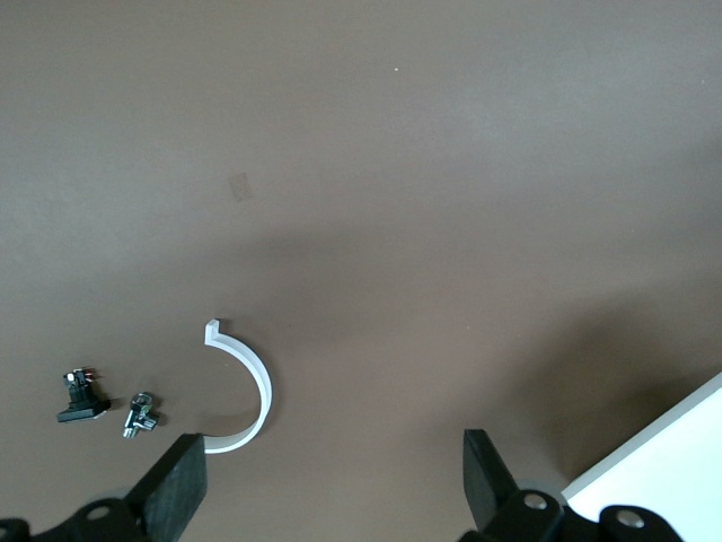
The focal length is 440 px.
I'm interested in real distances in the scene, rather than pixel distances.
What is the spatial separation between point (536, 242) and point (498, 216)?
0.179 ft

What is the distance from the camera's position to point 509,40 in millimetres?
452

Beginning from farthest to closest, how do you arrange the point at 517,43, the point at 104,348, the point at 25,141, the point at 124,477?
the point at 124,477 → the point at 104,348 → the point at 25,141 → the point at 517,43

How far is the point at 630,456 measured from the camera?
529mm

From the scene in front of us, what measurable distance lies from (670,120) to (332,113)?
1.193 ft

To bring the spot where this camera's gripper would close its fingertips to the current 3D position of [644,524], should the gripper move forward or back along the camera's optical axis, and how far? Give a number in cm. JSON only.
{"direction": "back", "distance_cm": 7.2}

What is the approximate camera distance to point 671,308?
513mm

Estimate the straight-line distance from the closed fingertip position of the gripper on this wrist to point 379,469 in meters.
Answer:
0.460

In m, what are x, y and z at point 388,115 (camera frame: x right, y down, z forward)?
(0.026, -0.174, 0.474)

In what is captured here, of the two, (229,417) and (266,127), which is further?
(229,417)

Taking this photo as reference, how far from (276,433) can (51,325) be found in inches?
12.46

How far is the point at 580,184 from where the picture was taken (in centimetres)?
48.4

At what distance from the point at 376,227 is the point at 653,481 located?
456mm

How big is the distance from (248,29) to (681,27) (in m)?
0.446

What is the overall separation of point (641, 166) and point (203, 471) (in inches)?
20.48

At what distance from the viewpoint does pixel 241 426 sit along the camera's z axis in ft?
1.875

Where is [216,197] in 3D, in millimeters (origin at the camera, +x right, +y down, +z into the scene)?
(-171, -91, 502)

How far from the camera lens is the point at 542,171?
48.2 cm

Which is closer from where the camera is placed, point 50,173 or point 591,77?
point 591,77

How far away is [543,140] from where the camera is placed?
47.5 centimetres

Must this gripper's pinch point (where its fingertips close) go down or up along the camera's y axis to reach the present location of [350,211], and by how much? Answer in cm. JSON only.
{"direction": "up", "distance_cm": 13.5}

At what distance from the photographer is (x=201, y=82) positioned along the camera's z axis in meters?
0.473

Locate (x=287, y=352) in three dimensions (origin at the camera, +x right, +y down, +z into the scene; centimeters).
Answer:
(-9.6, 9.6, 54.5)

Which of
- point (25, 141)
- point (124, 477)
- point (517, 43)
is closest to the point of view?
point (517, 43)

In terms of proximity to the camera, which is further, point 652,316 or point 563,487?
point 563,487

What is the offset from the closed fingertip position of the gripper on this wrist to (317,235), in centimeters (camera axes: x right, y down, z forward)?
(-4.4, -10.9, 34.4)

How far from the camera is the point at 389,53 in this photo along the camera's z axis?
1.507 ft
